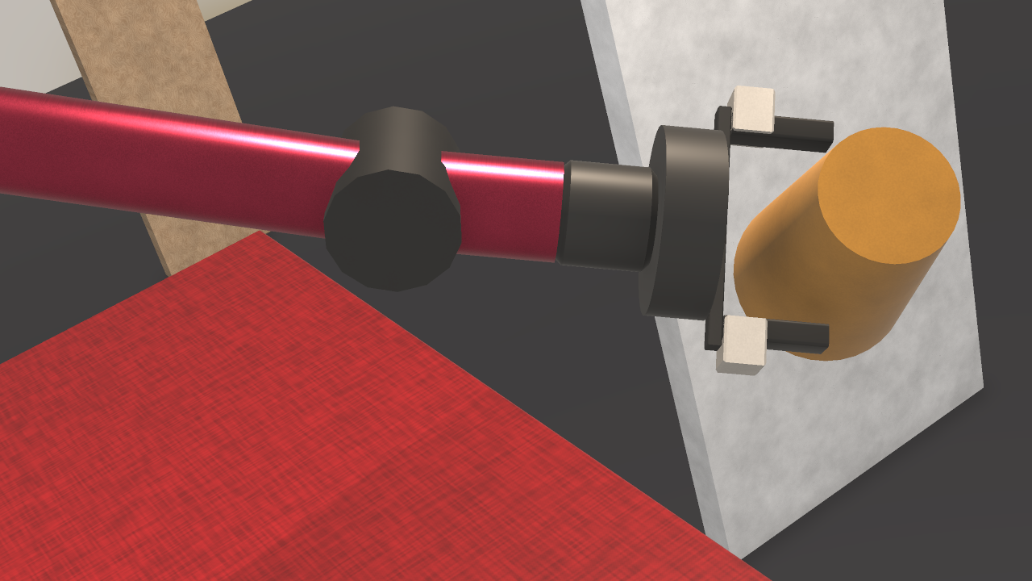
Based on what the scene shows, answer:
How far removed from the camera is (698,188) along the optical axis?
617mm

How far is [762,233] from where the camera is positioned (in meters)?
0.67

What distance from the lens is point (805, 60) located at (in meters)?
2.04

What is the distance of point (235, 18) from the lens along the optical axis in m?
5.01

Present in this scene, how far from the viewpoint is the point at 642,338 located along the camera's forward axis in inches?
112.72

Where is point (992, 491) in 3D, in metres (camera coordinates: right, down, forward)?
(0.716, 0.301, 2.294)

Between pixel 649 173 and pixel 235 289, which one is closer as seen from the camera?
pixel 649 173

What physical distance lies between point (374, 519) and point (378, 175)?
566 millimetres

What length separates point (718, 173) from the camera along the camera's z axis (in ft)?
2.03

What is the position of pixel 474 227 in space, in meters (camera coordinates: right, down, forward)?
(-0.017, -0.026, 0.634)

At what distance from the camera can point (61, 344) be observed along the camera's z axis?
1483 mm

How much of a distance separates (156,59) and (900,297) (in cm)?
289.1

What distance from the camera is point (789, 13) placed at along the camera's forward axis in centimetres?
199.6

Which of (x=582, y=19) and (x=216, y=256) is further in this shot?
(x=582, y=19)

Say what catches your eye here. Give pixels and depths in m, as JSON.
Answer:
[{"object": "cup", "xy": [850, 239], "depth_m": 0.597}]

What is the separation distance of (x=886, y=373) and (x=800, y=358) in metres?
0.20

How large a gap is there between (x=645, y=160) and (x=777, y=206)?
1287 mm

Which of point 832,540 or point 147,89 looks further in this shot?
point 147,89
